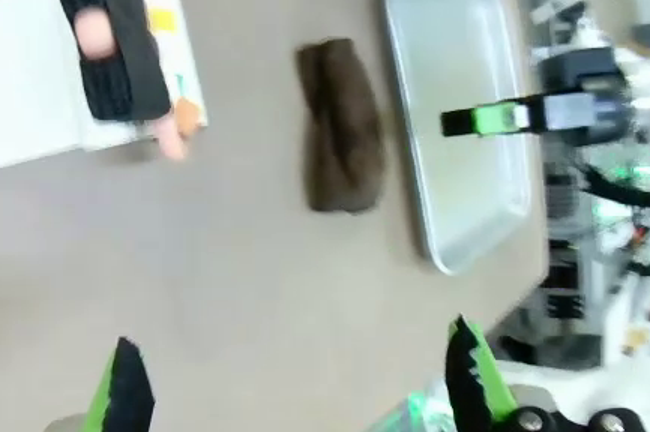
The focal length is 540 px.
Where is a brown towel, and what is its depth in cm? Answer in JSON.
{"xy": [347, 146], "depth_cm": 48.5}
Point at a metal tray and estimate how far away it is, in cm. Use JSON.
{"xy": [451, 38], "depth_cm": 68.2}
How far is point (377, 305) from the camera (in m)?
0.57
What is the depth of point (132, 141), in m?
0.38
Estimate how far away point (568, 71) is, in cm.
40.1
